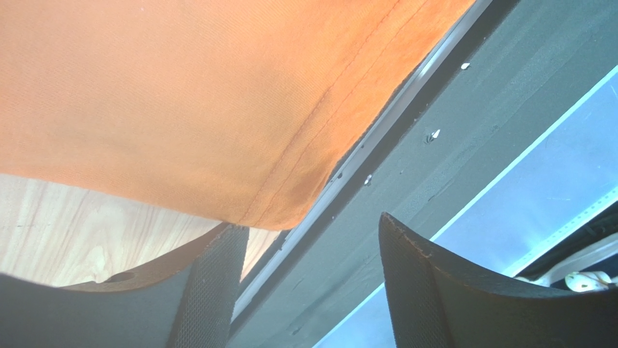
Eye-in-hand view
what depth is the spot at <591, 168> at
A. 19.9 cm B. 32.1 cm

B

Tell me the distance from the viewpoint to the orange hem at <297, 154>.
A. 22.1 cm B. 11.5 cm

B

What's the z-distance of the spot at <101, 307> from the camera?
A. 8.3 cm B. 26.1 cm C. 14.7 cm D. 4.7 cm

D

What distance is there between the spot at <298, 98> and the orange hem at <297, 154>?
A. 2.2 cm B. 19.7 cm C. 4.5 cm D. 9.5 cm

A

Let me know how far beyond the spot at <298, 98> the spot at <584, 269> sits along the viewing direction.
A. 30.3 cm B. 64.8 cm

B

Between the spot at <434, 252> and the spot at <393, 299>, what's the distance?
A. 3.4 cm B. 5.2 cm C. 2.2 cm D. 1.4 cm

A

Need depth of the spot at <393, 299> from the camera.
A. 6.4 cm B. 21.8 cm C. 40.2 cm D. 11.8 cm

D

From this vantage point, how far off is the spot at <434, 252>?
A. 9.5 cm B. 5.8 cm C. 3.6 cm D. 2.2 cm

A

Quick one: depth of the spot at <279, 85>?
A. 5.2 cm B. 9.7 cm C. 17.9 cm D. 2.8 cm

B

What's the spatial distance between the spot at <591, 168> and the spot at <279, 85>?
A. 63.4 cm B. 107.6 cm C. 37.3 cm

C

